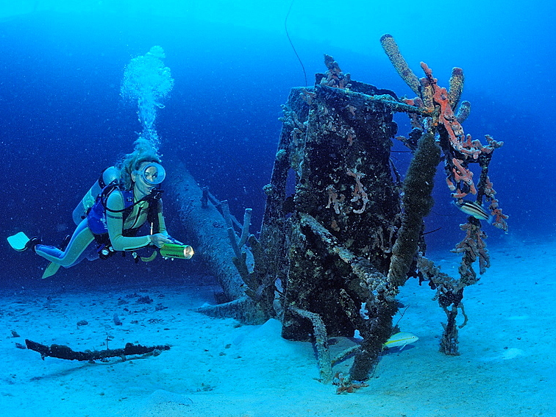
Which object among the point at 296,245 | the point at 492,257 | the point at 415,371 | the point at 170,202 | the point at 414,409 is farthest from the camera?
the point at 170,202

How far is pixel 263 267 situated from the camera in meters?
5.32

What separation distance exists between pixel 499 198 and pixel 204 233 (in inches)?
640

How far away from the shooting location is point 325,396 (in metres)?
3.03

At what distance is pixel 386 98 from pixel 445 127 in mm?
801

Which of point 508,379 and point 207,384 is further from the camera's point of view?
point 207,384

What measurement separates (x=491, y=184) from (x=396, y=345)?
1.90 meters

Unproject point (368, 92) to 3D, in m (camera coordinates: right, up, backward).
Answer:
(1.00, 1.28, -4.20)

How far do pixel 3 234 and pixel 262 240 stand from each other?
8870 mm

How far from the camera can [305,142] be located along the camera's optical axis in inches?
158

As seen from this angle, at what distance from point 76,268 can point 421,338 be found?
890 cm

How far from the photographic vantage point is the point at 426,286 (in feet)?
26.2

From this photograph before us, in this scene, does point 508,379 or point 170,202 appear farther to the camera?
point 170,202

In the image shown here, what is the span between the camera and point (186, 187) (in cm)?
1020

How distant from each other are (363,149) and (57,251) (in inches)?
154

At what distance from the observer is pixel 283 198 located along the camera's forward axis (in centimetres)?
509

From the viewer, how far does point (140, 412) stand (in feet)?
8.91

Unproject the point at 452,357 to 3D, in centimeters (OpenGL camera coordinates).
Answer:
(166, -141, -356)

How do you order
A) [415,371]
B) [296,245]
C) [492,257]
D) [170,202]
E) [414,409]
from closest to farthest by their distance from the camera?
[414,409]
[415,371]
[296,245]
[492,257]
[170,202]

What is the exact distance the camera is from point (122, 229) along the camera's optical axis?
159 inches

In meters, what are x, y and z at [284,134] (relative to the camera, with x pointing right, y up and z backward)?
(0.09, 0.94, -4.88)

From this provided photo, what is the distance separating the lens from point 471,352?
3.65 m

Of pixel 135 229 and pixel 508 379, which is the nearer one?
pixel 508 379
